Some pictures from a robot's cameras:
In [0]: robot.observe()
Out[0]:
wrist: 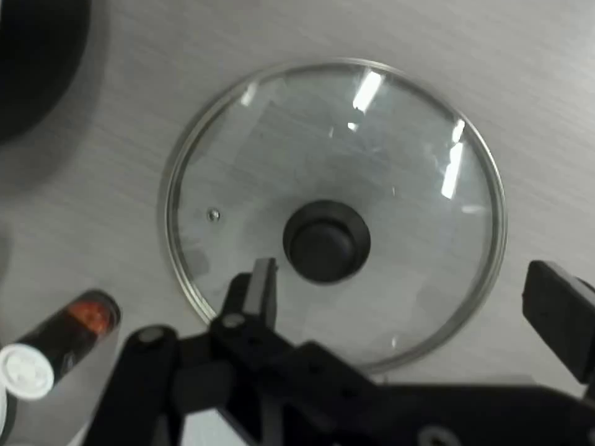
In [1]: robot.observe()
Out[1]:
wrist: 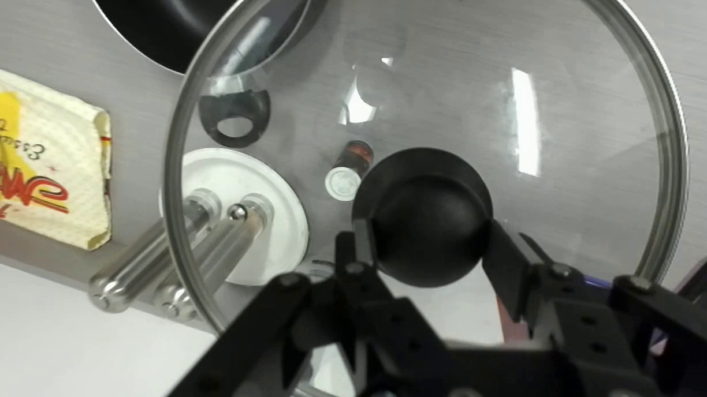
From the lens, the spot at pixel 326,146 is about 547 mm away.
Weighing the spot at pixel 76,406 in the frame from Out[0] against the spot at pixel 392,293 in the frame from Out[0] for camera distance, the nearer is the spot at pixel 392,293 in the frame from Out[0].
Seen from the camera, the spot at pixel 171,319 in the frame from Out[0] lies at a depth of 385 mm.
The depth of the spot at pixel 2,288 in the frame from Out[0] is 404 mm.
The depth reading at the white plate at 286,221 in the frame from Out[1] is 610 mm.
